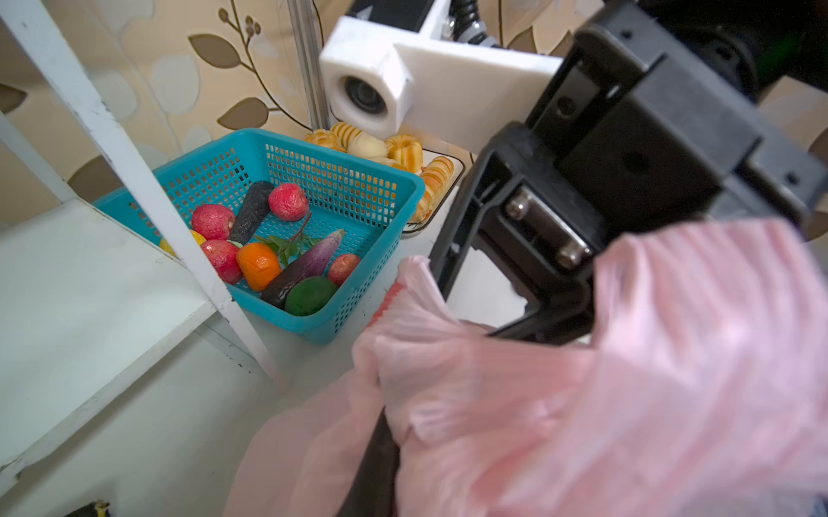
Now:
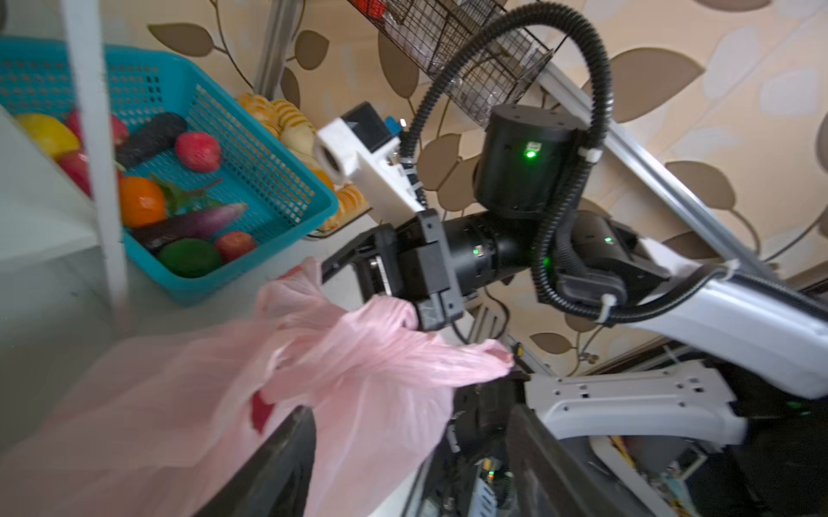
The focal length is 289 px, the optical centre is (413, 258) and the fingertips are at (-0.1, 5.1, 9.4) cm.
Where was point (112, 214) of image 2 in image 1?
[212, 275]
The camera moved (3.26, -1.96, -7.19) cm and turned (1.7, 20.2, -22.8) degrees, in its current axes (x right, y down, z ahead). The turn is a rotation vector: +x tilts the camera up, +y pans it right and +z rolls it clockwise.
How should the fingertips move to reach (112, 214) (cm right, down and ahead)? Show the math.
Match in image 1: (212, 275)
Lens distortion: small
Without the rotation = (212, 275) rotated by (-1.7, -20.2, 22.8) degrees = (17, 154)
Parallax in x = 17 - 112 = -95 px
Pixels from centre = 17 - 413 = -396 px
Depth = (focal length * move right - pixels from centre * move ahead) / parallax = (289 * 3.26 - (-396) * (-7.19)) / (-95) = (942.14 - 2847.24) / (-95) = -1905.1 / (-95) = 20.1 cm
Right of the camera: about -21.0 cm
Down from the camera: about -2.9 cm
Offset = (right, down, depth) - fingertips = (-21.0, -2.9, 20.1) - (-0.1, 5.1, 9.4) = (-20.9, -8.0, 10.7) cm
Between the fingers? no
